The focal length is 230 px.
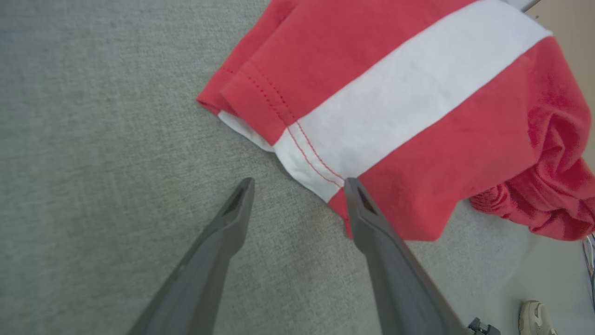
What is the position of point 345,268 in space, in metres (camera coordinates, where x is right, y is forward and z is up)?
(0.025, 0.115, -0.055)

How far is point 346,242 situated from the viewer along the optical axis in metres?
0.12

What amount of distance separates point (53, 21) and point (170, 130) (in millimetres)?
70

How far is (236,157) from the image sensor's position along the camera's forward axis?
103mm

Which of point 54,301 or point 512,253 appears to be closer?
point 54,301

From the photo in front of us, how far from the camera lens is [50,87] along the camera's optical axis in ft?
0.28

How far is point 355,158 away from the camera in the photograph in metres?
0.11

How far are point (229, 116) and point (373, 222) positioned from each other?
0.07 m

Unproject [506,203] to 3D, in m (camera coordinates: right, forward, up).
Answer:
(0.141, 0.147, -0.029)

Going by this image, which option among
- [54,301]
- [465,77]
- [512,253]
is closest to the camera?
[54,301]

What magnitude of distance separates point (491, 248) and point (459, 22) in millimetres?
170

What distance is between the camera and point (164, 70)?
102 millimetres

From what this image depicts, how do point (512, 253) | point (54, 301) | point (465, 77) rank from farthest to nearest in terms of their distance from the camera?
point (512, 253) > point (465, 77) > point (54, 301)

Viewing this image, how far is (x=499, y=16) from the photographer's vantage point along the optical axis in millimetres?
111

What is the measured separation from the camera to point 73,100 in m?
0.09

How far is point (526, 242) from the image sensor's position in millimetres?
203

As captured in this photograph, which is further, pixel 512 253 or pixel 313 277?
pixel 512 253

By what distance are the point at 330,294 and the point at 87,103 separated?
0.439 feet

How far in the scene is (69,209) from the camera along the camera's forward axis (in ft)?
0.25

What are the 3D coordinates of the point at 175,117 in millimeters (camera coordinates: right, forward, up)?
(-52, 98, 18)

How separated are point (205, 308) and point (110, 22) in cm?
12.5

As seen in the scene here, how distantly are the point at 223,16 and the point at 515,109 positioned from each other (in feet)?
0.53
